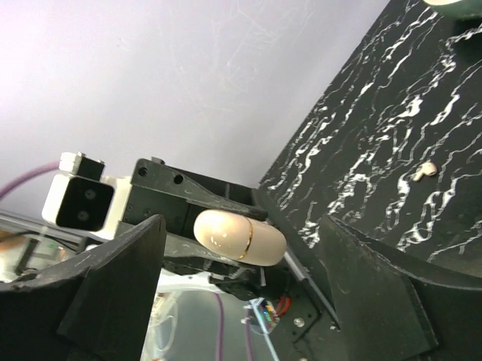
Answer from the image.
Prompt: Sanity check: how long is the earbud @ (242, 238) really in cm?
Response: Roughly 5.1 centimetres.

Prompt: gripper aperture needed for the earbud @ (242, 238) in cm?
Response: Approximately 2.2 centimetres.

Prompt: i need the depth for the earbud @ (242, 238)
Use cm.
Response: Somewhere near 14.5 centimetres.

